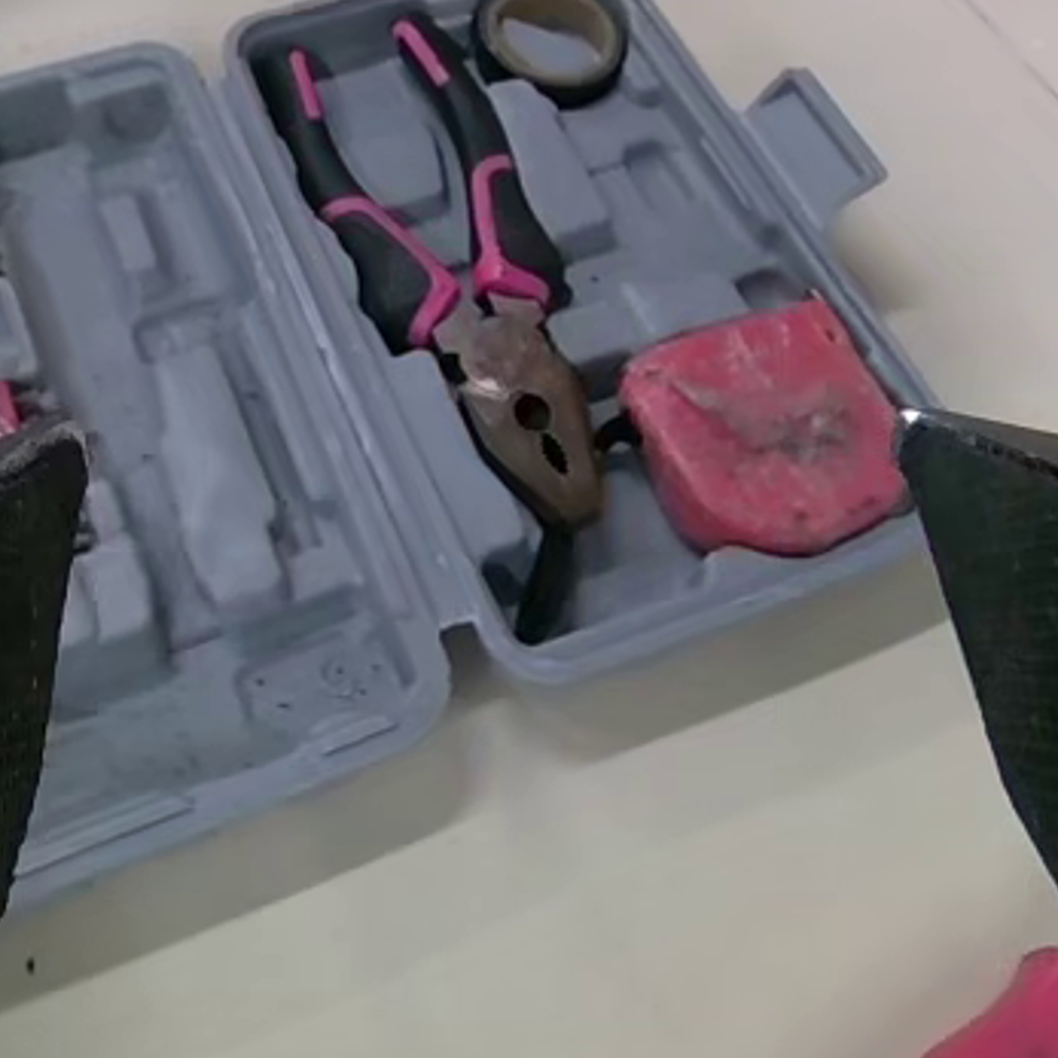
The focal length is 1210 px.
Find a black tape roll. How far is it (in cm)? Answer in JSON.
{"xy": [550, 4], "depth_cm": 34.8}
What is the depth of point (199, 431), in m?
0.272
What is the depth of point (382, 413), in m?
0.271
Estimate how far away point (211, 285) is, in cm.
29.7
